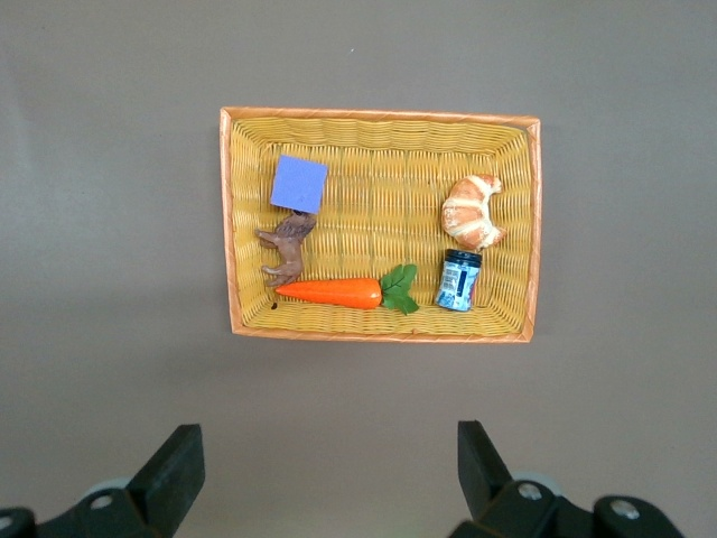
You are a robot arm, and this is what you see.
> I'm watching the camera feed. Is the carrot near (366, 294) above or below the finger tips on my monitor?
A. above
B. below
A. above
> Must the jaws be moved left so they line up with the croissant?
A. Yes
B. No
B. No
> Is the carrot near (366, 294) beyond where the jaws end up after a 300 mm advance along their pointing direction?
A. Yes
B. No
A. Yes
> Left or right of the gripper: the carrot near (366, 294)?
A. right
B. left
A. right
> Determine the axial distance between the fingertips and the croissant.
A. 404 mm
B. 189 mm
A. 404 mm
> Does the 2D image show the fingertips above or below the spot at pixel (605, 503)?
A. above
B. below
A. above
